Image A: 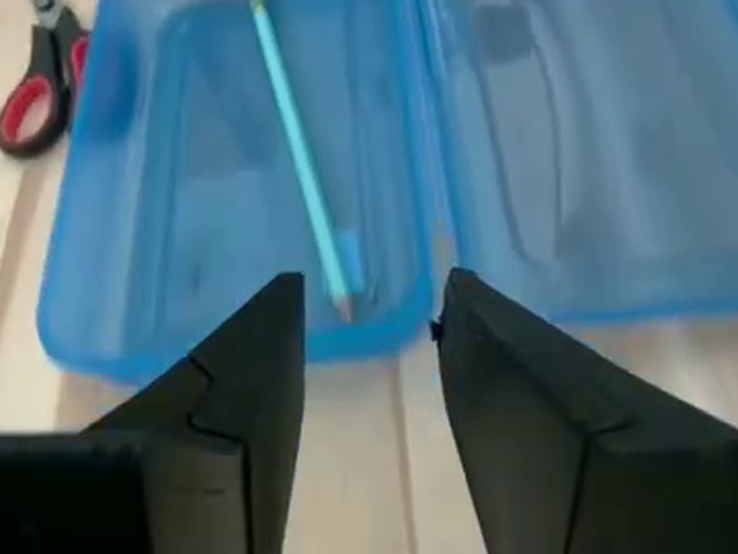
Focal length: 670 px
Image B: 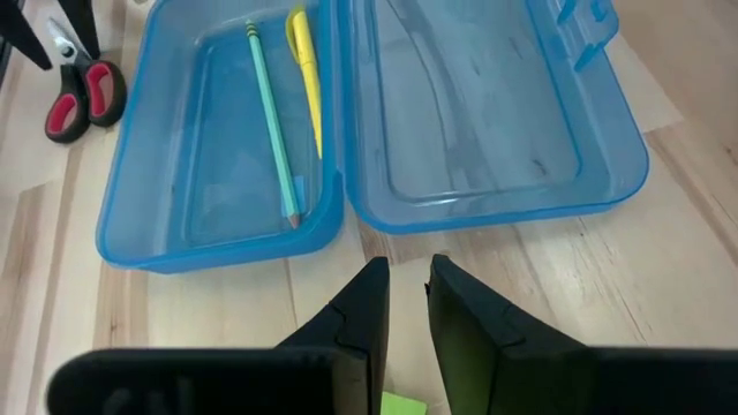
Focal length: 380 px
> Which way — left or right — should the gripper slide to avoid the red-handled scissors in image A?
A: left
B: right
B: right
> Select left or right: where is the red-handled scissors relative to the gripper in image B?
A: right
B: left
B: left
